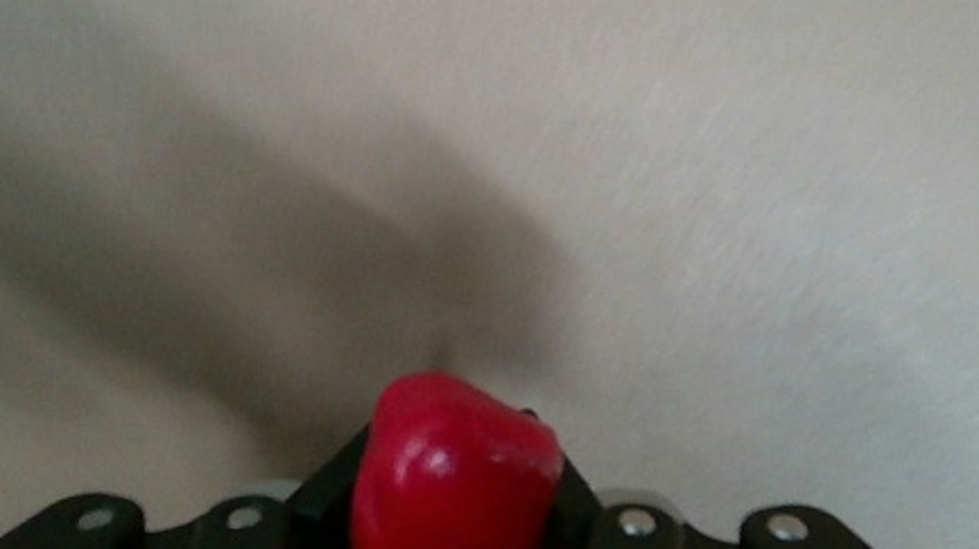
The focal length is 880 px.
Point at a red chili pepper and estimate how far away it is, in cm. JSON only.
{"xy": [460, 471], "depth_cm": 10.4}
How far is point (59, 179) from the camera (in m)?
0.15
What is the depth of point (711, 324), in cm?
17.3
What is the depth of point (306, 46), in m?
0.15
